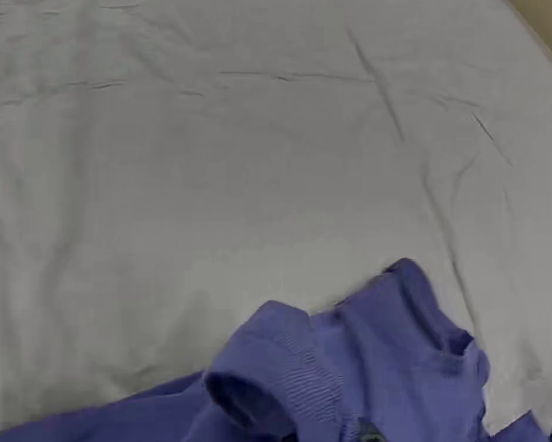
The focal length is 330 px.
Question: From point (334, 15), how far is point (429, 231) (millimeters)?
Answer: It's about 272 millimetres.

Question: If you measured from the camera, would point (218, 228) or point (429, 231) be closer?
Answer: Point (218, 228) is the nearer one.

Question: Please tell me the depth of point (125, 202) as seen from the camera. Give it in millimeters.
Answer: The depth is 194 millimetres.

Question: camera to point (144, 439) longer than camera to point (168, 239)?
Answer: no

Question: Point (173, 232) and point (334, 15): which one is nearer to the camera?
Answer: Point (173, 232) is in front.

